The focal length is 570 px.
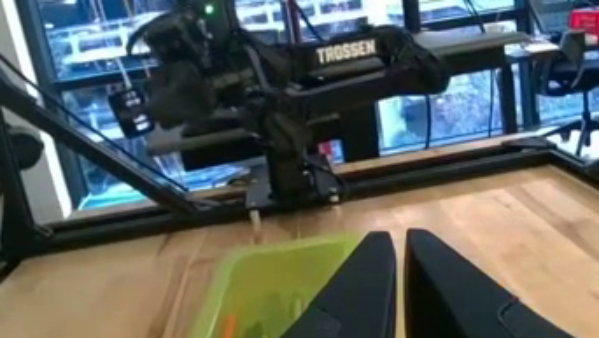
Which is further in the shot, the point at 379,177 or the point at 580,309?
the point at 379,177

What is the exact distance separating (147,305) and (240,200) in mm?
240

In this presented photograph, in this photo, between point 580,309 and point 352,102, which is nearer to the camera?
point 580,309

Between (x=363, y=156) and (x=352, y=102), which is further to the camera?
(x=363, y=156)

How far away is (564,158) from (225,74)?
464 mm

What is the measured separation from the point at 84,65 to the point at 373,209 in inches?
117.45

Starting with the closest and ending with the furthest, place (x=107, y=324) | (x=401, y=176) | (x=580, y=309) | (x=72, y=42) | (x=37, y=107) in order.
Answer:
(x=580, y=309)
(x=107, y=324)
(x=37, y=107)
(x=401, y=176)
(x=72, y=42)

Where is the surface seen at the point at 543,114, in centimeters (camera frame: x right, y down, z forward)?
(151.6, -33.7, 340.8)

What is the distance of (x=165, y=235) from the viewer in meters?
0.765

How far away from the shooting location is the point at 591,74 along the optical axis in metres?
3.215

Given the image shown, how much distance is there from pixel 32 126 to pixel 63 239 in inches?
5.88

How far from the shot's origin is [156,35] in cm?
63.7

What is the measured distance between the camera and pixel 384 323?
6.8cm

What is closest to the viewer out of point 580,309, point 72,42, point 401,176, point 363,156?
point 580,309

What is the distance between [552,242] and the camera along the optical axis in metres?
0.556

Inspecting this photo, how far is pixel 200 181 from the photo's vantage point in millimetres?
873

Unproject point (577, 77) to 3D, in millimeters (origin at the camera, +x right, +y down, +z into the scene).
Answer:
(1628, -534, 3201)

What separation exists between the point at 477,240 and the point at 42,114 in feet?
1.725

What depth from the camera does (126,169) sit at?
741mm

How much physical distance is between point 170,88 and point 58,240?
292 mm

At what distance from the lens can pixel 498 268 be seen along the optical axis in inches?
20.71

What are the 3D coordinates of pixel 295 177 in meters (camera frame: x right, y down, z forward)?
(-0.004, 0.011, 0.765)

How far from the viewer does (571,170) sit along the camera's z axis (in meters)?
0.726
